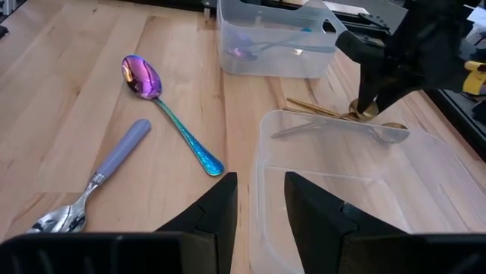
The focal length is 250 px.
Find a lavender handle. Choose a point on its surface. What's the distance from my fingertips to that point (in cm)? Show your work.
Where the fingertips would meet: pixel (264, 180), depth ≈ 10.9 cm
Lavender handle: pixel (139, 129), depth ≈ 27.9 cm
Forward = object depth - fingertip depth = 27.9 - 10.9 = 17.0 cm
Right of the fingertips ≈ -12.6 cm
Down from the fingertips ≈ -2.8 cm
Straight-line distance = √(forward² + right² + down²) = √(17.0² + (-12.6)² + (-2.8)²) = 21.3 cm
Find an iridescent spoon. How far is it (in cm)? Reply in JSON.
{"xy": [140, 76], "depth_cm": 31.1}
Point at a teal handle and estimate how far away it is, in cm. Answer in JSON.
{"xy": [211, 164], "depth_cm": 27.0}
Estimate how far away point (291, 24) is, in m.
0.483
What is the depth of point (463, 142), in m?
0.384
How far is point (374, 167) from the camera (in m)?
0.317
